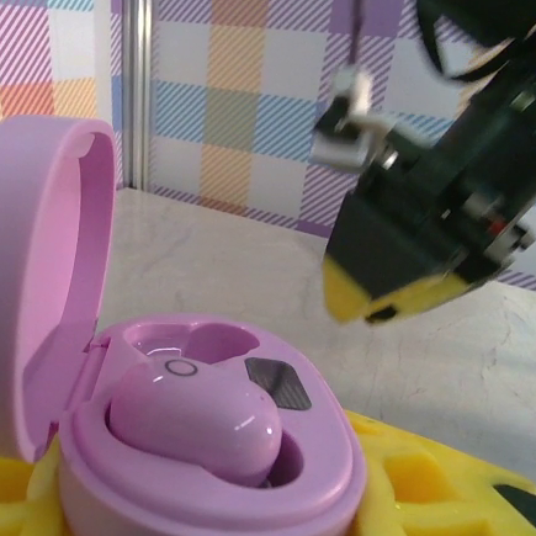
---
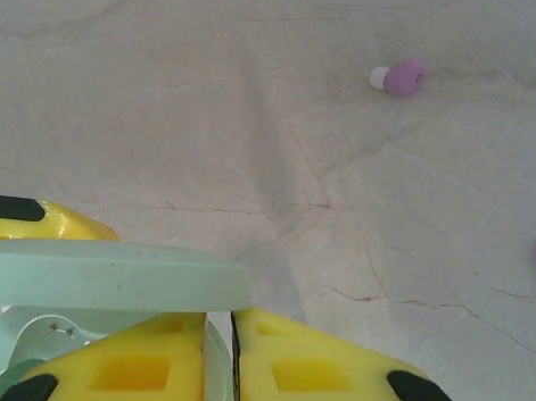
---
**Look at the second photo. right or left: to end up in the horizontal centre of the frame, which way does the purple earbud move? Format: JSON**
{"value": "left"}

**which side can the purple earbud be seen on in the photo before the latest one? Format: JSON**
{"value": "left"}

